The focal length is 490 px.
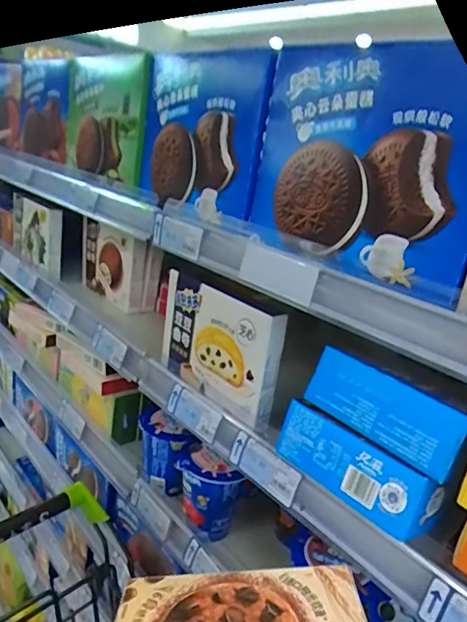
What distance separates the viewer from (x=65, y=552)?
3.425 feet

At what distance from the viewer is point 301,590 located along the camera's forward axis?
0.336 meters

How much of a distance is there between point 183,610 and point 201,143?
44.9 cm

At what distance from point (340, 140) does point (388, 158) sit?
0.176 ft

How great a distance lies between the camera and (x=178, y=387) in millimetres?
636

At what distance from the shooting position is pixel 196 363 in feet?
2.009

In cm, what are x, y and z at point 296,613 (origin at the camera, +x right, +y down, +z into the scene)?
(4.0, 19.3, 31.4)

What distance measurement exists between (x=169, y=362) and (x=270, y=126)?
1.080 feet

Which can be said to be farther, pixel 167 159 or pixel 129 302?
pixel 129 302

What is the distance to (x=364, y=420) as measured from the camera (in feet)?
1.342

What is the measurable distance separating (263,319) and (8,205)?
1038 millimetres

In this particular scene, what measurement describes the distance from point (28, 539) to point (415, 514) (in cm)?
115.7

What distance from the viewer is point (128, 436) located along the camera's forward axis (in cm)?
85.6

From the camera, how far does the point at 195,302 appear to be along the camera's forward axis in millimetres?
609

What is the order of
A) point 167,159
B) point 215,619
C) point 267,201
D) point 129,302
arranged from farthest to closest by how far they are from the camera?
point 129,302 > point 167,159 > point 267,201 > point 215,619

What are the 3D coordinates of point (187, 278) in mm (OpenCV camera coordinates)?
(-57, -41, 615)

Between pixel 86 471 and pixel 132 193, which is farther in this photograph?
pixel 86 471

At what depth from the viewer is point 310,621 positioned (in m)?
0.308

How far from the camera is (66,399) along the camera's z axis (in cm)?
96.7

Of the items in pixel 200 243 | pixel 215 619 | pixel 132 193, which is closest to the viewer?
pixel 215 619

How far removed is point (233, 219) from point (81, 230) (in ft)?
1.954

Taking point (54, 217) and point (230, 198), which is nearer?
point (230, 198)

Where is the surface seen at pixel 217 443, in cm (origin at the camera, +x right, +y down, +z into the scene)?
(-1.9, 15.3, 57.3)
